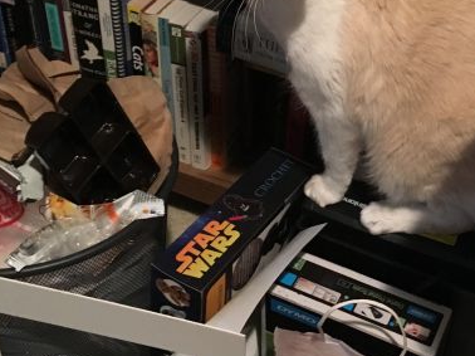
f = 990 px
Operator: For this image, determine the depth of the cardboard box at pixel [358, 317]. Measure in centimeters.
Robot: 120.0 centimeters
